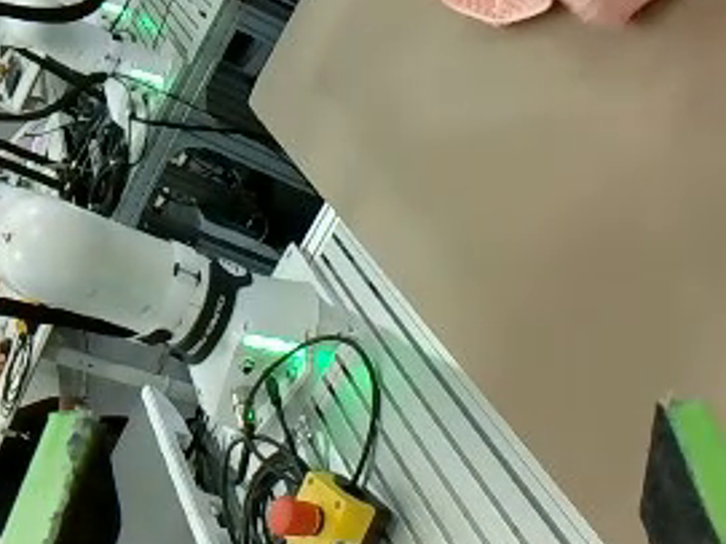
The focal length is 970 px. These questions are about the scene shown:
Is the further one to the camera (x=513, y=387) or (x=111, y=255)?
(x=111, y=255)

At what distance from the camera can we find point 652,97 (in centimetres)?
60.7

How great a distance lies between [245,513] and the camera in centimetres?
110.2

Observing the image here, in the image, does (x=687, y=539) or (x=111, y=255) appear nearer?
(x=687, y=539)

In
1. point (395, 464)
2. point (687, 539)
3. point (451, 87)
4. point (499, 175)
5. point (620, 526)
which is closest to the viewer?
point (687, 539)

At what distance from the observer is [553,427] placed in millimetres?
590

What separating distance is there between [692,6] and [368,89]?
0.407m

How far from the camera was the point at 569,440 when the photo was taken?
0.576 meters

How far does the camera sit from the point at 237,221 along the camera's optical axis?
2771 mm

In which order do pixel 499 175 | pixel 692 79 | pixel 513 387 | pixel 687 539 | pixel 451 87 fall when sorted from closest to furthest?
1. pixel 687 539
2. pixel 692 79
3. pixel 513 387
4. pixel 499 175
5. pixel 451 87

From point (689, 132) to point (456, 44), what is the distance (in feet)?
1.031

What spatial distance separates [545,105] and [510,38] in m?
0.097

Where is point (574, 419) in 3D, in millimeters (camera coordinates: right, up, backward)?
(129, -91, -579)

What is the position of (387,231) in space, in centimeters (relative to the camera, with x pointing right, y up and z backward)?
(2.1, 3.4, -83.4)

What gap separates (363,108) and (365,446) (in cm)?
34.7

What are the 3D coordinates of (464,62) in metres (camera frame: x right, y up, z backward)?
(0.088, 0.178, -0.813)

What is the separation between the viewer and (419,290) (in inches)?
30.03

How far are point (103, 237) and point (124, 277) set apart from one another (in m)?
0.049

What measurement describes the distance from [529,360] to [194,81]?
1673 mm

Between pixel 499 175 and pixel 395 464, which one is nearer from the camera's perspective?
pixel 499 175

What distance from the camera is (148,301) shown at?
1.045 metres

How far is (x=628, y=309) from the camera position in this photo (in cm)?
57.2

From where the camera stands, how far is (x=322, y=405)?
1.094 metres
